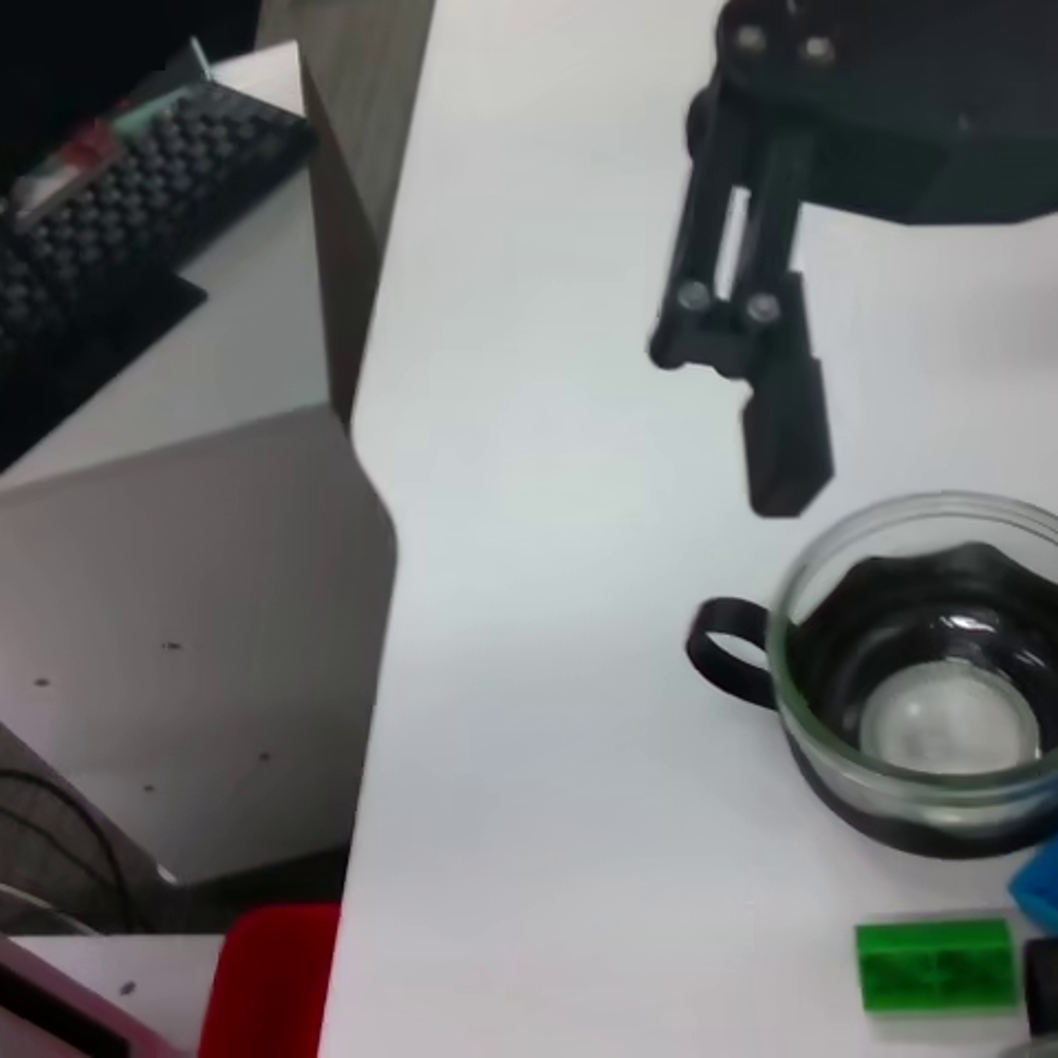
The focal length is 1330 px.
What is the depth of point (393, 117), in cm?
200.5
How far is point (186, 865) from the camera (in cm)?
119.4
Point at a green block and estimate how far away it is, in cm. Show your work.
Pixel: (951, 964)
Edges: (935, 922), (940, 1010)
Size in pixels = √((940 − 935)² + (1010 − 922)²) = 88 px
Real size ≈ 1.8 cm
Depth = focal length × real size / size in pixels = 1330 × 1.8 / 88 = 27.2 cm
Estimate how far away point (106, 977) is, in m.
0.926
